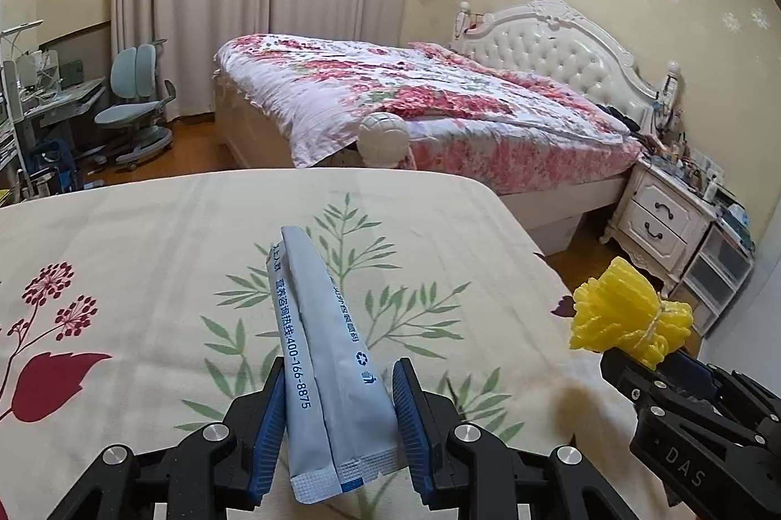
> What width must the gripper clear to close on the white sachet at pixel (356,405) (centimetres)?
1.9 centimetres
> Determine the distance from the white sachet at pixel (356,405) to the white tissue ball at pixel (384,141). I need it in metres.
0.520 metres
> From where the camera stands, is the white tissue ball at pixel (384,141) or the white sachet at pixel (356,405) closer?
the white sachet
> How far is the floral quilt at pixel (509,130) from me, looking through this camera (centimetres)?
73.3 centimetres
